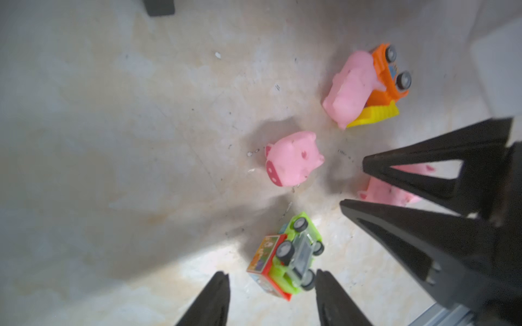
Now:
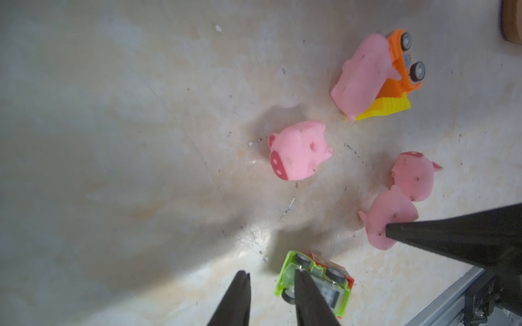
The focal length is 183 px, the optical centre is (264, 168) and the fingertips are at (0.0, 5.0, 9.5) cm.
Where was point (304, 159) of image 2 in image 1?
[296, 167]
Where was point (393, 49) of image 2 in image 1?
[378, 62]
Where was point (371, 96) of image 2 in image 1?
[358, 106]
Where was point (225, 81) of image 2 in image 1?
[225, 100]
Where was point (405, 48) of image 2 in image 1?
[390, 60]
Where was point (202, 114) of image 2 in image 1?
[205, 130]
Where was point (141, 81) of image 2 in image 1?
[152, 105]
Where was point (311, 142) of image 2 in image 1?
[303, 151]
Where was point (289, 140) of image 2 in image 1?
[281, 151]
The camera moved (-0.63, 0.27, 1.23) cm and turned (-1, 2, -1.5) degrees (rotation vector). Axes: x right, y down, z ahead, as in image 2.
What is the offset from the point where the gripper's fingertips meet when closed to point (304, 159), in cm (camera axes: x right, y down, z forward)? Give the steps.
Same point in image 1: (296, 167)
Lens distortion: small
Corrected for the turn = (296, 167) rotated by (1, -2, 1.5) degrees = (290, 165)
Parallax in x = 290 - 304 = -14 px
Pixels from centre = 290 - 264 = 26 px
Depth = (focal length × move right - pixels from centre × move ahead) / parallax = (183 × (-0.63) - 26 × 1.23) / (-14) = (-115.29 - 31.98) / (-14) = -147.27 / (-14) = 10.5 cm
Right of the camera = (x - centre x) × depth / focal length = (304 - 264) × 10.5 / 183 = 2.3 cm
Down from the camera = (y - centre y) × depth / focal length = (159 - 168) × 10.5 / 183 = -0.5 cm
Offset = (right, down, depth) - fingertips = (2.3, -0.5, 10.5) - (0.0, 5.0, 9.5) = (2.3, -5.5, 1.0) cm
Would closing now pinch that exact spot? no
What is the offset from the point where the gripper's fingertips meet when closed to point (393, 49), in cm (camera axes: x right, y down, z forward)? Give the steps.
Same point in image 1: (378, 62)
Lens distortion: small
Corrected for the turn = (378, 62) rotated by (1, -2, 1.5) degrees = (373, 63)
Parallax in x = 373 - 393 = -20 px
Pixels from centre = 373 - 264 = 109 px
Depth = (focal length × move right - pixels from centre × move ahead) / parallax = (183 × (-0.63) - 109 × 1.23) / (-20) = (-115.29 - 134.07) / (-20) = -249.36 / (-20) = 12.5 cm
Right of the camera ≈ 8.8 cm
Down from the camera ≈ -7.7 cm
Offset = (right, down, depth) - fingertips = (8.8, -7.7, 12.5) - (0.0, 5.0, 9.5) = (8.8, -12.7, 3.0) cm
Would closing now pinch that exact spot? no
